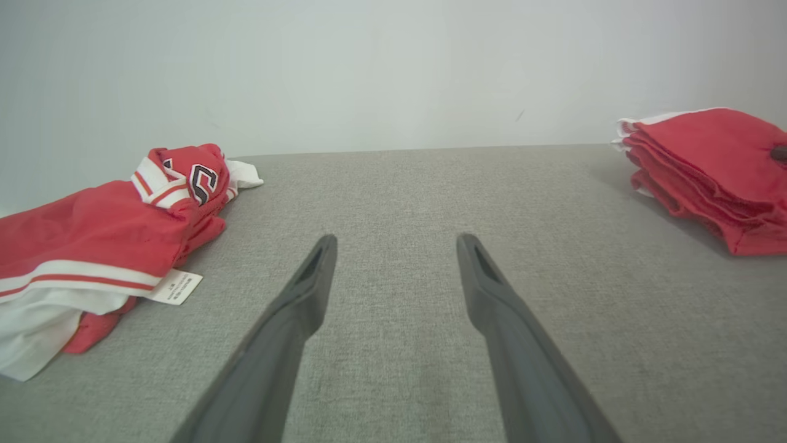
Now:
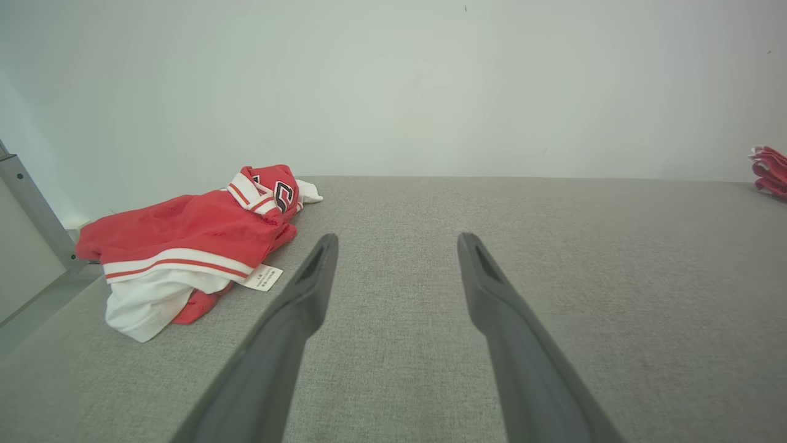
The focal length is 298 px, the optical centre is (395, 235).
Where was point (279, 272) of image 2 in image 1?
[197, 279]
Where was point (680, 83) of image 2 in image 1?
[661, 37]
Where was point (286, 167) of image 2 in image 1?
[215, 147]
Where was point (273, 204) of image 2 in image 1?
[183, 194]
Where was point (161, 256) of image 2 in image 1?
[37, 271]
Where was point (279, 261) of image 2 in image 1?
[199, 265]
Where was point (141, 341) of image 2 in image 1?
[22, 379]
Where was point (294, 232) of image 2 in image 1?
[221, 227]
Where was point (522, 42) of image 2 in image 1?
out of view
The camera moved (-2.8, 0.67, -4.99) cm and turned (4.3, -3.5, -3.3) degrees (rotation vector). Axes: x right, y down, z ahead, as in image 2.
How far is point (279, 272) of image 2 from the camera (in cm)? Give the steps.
Same point in image 1: (197, 279)
Lens distortion: small
With the camera's turn undone = (197, 279) rotated by (-4.3, 3.5, 3.3) degrees = (217, 289)
Parallax in x = 217 - 279 = -62 px
Pixels from centre = 217 - 395 = -178 px
Depth = (focal length * move right - pixels from centre * move ahead) / parallax = (298 * (-2.8) - (-178) * (-4.99)) / (-62) = (-834.4 - 888.22) / (-62) = -1722.62 / (-62) = 27.8 cm
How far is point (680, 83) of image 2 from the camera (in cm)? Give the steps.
Same point in image 1: (661, 37)
Lens distortion: too large to triangulate
Depth ~ 53.0 cm
